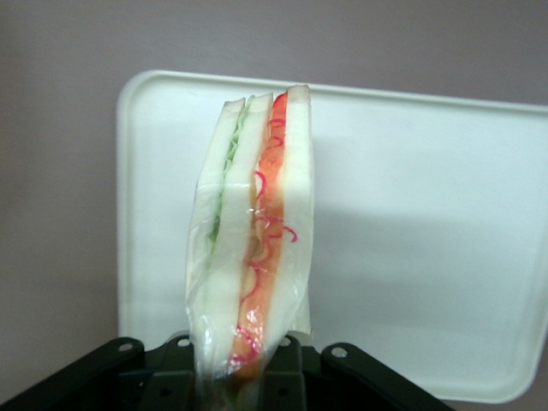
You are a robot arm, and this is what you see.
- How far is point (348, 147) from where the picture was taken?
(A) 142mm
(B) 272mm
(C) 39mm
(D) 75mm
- (B) 272mm
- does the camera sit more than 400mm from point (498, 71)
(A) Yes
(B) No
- (B) No
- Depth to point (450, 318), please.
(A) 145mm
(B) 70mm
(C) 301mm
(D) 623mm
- (C) 301mm
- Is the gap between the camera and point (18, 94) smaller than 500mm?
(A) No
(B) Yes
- (B) Yes
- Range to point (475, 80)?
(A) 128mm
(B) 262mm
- (B) 262mm
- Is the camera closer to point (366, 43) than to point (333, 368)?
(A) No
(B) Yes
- (A) No
